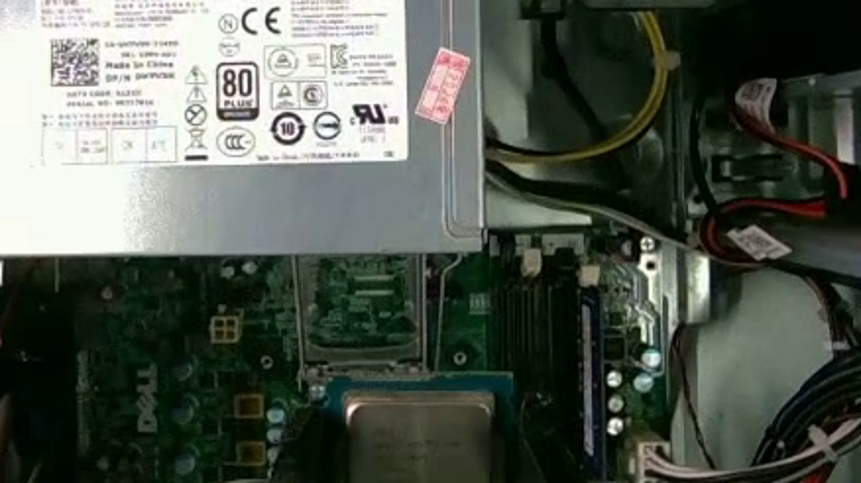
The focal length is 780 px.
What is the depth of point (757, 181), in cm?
30.9
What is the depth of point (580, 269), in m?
0.284
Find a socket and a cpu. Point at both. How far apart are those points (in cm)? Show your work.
Socket: pixel (358, 303), depth ≈ 30.2 cm
Cpu: pixel (421, 470), depth ≈ 15.1 cm
Offset across the image ≈ 1.5 cm
Depth offset = 30.2 − 15.1 = 15.1 cm
Straight-line distance = √(offset across the image² + depth offset²) = √(1.5² + 15.1²) = 15.2 cm
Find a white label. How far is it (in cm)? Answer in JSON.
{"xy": [179, 55], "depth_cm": 16.3}
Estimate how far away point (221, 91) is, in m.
0.163
